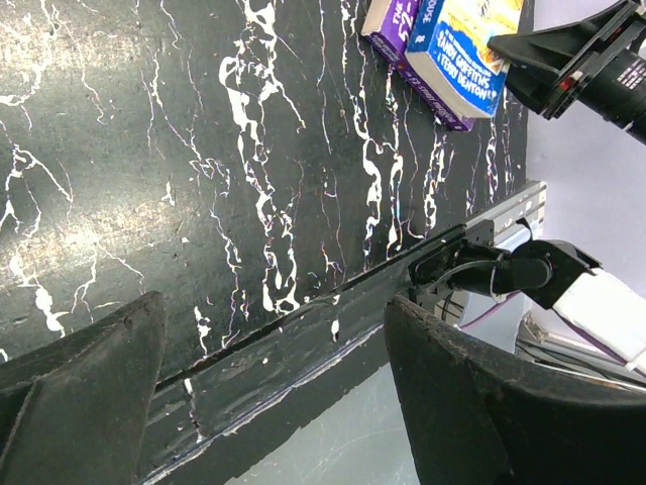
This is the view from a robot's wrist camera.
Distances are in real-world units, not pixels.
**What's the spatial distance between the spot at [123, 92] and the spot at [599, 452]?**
around 28cm

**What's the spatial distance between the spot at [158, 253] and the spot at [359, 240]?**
around 22cm

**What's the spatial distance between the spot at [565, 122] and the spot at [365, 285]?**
around 47cm

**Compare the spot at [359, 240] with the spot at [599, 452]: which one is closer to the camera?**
the spot at [599, 452]

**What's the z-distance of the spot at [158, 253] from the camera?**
around 29cm

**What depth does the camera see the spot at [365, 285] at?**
around 47cm

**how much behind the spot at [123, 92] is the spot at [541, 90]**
around 22cm

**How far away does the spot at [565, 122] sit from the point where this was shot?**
around 71cm

